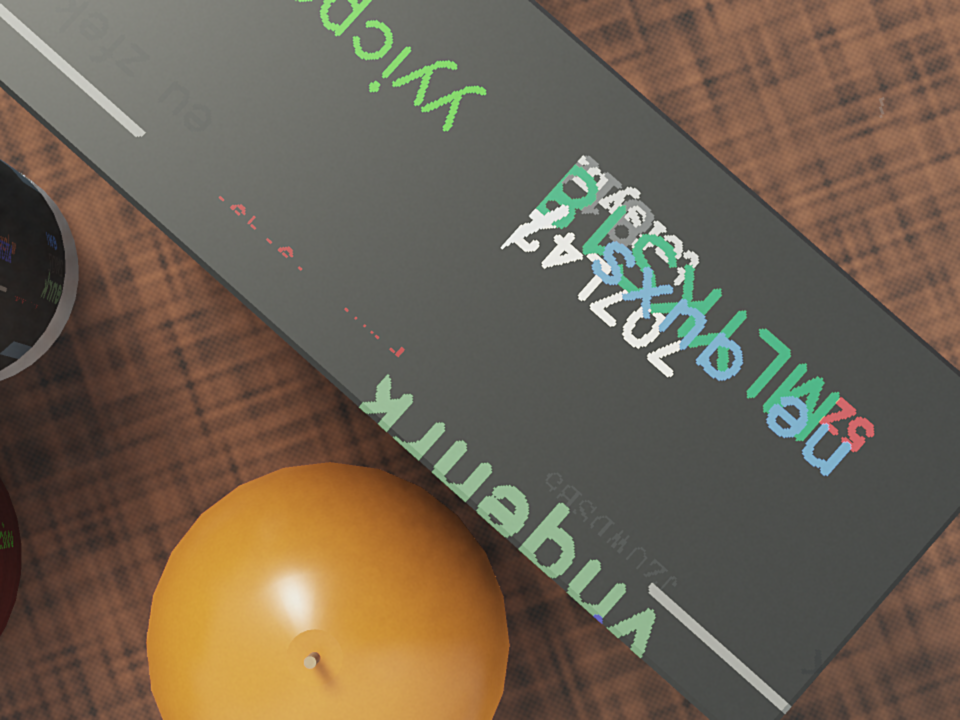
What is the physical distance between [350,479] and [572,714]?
0.311ft

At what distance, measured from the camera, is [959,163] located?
46.8 cm

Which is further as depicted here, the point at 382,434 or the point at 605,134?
the point at 382,434

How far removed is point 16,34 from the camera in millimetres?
252

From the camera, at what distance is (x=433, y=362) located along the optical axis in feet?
0.818

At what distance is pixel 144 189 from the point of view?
251mm

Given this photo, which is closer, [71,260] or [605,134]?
[605,134]

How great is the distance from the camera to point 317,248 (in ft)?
0.822

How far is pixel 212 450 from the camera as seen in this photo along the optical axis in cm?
46.3

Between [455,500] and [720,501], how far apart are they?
8.59 inches

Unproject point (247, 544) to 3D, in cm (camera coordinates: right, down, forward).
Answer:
(-5.0, 3.9, 39.5)

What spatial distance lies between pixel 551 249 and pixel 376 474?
17.3 cm

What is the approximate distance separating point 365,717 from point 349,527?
0.132 ft

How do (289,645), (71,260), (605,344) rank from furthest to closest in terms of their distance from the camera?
(71,260), (289,645), (605,344)

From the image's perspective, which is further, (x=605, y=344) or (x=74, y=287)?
(x=74, y=287)

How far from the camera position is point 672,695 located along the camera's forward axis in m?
0.459

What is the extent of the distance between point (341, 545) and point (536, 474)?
5.91 inches

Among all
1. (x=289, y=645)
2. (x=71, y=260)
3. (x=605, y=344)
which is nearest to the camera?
(x=605, y=344)

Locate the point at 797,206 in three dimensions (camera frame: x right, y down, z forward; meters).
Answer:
(0.080, -0.039, 0.467)

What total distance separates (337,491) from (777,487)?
17.1 centimetres

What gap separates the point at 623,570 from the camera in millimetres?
247

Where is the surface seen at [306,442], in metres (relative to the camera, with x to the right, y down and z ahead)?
(-0.044, 0.021, 0.463)

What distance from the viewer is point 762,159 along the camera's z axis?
468 millimetres
